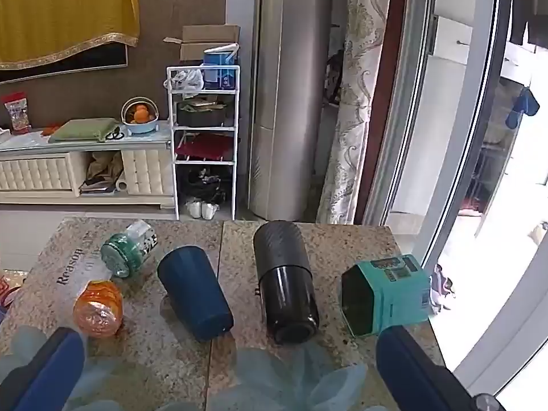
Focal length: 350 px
Q: If a text caption were centered exactly between the orange plastic bottle @ <99, 308> and the dark blue ribbed plastic cup, on which side of the caption would the orange plastic bottle @ <99, 308> be: right or left? Format: JSON
A: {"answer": "left"}
Q: Would it be a mistake to describe the dark blue ribbed plastic cup as being to the right of the orange plastic bottle @ <99, 308> in this photo? Format: JSON
A: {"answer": "no"}
